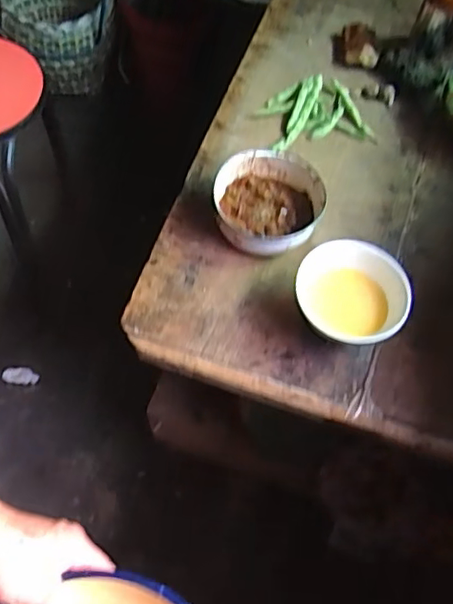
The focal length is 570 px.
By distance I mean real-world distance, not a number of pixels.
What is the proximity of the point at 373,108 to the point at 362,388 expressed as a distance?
46.7cm

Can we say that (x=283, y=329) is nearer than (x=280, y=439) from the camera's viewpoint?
Yes

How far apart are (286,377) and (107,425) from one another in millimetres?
609

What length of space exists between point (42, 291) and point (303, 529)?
31.80 inches

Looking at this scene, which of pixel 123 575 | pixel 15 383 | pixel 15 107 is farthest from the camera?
pixel 15 383

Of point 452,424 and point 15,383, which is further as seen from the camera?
point 15,383

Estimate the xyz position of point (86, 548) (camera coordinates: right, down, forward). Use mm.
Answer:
(-94, 167, 372)

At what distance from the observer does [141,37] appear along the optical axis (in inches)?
68.01

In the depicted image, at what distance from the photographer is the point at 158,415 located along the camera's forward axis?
99.5cm

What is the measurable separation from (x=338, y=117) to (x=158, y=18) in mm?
1009

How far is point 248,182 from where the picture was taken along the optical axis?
2.564 feet

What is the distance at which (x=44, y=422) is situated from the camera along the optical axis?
3.835 feet

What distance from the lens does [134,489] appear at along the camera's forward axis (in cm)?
109.1

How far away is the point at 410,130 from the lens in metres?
0.881

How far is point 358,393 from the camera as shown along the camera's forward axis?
26.59 inches

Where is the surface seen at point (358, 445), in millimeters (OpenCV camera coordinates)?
(203, 222, 893)

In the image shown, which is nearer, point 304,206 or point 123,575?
point 123,575

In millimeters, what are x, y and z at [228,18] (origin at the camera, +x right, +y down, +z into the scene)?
(1, -777, 1616)

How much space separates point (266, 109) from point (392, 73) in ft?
0.675

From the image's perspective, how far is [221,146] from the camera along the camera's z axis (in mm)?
833

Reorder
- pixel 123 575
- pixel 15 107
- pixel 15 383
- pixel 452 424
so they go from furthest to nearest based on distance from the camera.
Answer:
pixel 15 383 → pixel 15 107 → pixel 452 424 → pixel 123 575

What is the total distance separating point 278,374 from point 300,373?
2.6cm

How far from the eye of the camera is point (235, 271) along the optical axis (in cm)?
74.2
